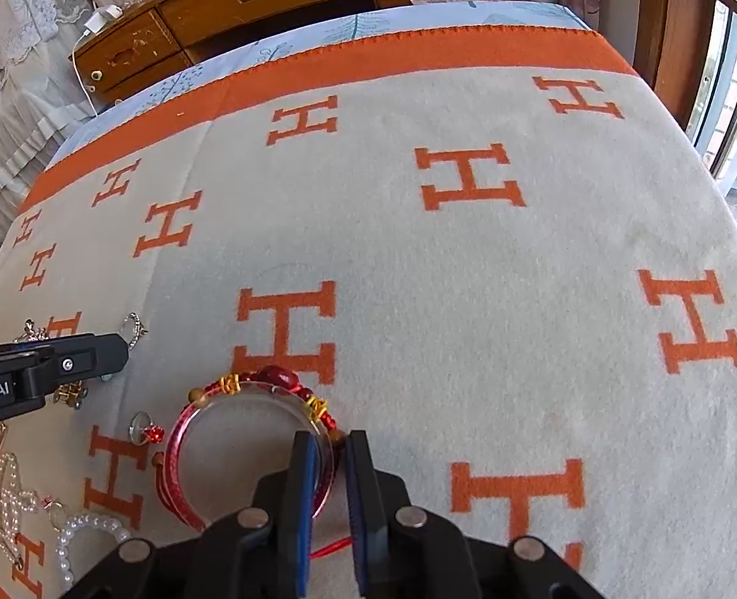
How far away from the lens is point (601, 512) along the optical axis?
0.095m

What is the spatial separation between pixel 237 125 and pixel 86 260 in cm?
14.6

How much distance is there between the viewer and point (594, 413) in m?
0.112

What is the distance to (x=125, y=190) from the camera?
25.2cm

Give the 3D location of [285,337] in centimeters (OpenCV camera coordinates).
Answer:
(-3.3, 1.5, 15.3)

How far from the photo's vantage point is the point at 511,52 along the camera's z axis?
22.4cm

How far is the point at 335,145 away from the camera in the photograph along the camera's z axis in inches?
8.07

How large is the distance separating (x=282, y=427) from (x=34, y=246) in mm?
341

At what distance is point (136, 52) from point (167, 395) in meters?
1.051

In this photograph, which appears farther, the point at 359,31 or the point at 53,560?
the point at 359,31

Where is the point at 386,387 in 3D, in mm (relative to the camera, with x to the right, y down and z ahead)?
(6, 31, 134)

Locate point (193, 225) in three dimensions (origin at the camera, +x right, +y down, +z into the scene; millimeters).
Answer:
(-98, -45, 203)

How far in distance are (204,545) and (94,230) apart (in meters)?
0.274

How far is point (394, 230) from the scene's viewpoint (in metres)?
0.166

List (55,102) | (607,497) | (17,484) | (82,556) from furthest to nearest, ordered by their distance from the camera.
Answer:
(55,102)
(17,484)
(82,556)
(607,497)

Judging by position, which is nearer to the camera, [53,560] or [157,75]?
[53,560]

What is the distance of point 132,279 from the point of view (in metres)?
0.197

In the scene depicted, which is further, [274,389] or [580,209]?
[580,209]

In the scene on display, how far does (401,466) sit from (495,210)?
4.40 inches

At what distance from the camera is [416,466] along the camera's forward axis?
0.388ft

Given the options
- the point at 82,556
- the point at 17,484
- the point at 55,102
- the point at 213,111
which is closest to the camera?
the point at 82,556

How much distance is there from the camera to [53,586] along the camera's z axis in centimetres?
11.2

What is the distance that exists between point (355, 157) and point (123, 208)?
178 millimetres
